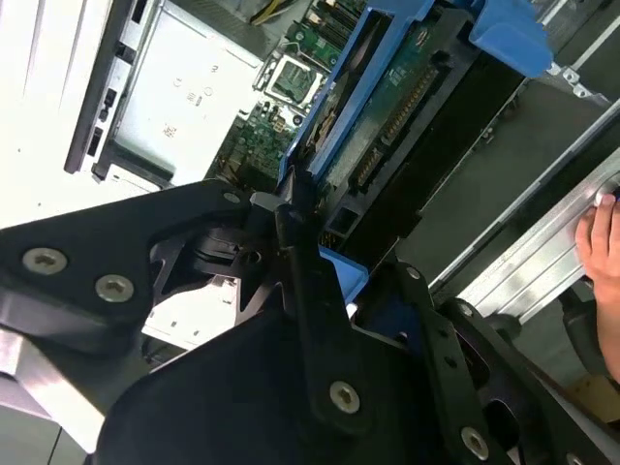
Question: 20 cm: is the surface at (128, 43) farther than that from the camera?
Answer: yes

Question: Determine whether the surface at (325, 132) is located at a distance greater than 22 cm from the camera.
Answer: no

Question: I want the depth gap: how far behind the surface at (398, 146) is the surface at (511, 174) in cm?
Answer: about 24.1 cm

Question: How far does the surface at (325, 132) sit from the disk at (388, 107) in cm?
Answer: about 4.9 cm

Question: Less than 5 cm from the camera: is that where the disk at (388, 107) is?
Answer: no

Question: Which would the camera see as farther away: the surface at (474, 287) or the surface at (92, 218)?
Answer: the surface at (474, 287)

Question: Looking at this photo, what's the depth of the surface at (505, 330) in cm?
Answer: about 61.9 cm

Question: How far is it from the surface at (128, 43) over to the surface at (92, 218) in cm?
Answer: about 23.6 cm

